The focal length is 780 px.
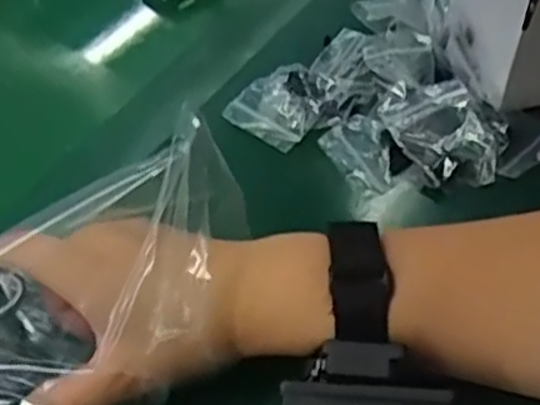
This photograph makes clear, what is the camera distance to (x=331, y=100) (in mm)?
464

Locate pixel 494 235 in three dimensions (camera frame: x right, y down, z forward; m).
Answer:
(0.100, 0.015, 0.348)

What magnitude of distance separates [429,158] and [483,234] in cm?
9.8

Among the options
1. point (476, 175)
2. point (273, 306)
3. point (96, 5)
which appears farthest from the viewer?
point (96, 5)

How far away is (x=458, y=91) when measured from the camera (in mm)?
452

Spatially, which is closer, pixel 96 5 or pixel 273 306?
pixel 273 306

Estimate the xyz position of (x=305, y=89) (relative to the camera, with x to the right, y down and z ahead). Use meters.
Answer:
(0.022, -0.068, 0.473)

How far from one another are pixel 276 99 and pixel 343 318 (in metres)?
0.187

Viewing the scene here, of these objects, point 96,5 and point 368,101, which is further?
point 96,5

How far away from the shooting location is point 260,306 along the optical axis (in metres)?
0.327

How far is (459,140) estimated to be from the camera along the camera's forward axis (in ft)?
1.431

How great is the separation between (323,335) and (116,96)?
0.258 m

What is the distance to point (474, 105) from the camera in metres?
0.441

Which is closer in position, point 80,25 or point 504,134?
point 504,134

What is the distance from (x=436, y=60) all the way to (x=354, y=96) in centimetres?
5.2

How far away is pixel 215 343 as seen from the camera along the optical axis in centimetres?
32.8

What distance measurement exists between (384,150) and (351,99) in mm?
41

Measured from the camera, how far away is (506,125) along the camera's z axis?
0.444 meters

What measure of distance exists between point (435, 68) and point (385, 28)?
0.057m

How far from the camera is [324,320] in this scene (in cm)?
32.5

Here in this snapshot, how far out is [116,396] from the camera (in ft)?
1.098

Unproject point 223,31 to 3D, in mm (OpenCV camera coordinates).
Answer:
(-34, -125, 573)

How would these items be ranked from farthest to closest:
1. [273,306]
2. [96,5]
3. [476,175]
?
1. [96,5]
2. [476,175]
3. [273,306]
